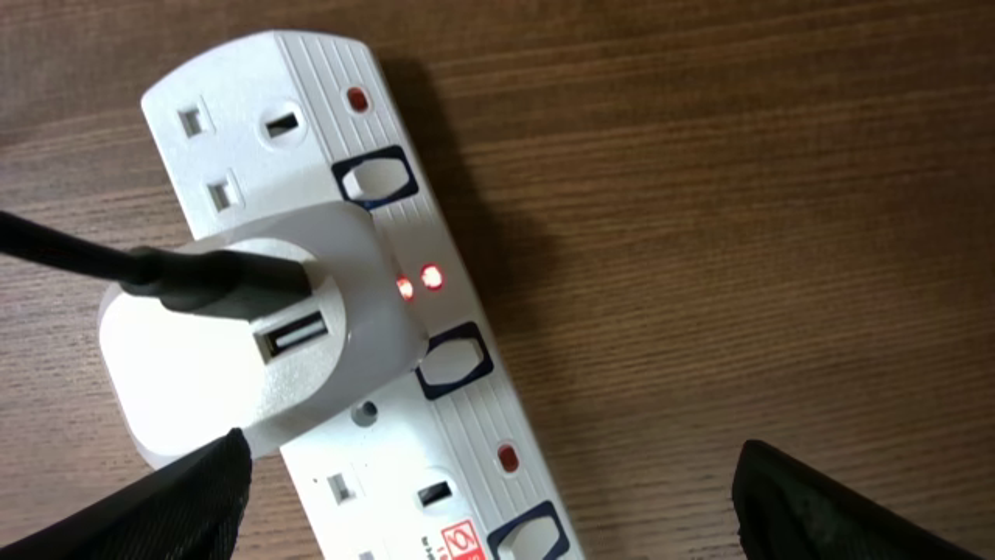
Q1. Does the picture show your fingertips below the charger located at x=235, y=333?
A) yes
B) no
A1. A)

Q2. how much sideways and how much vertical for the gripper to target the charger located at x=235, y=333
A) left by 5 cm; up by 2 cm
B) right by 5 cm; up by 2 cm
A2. A)

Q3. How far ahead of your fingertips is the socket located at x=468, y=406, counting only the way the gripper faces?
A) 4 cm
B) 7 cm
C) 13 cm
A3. A)

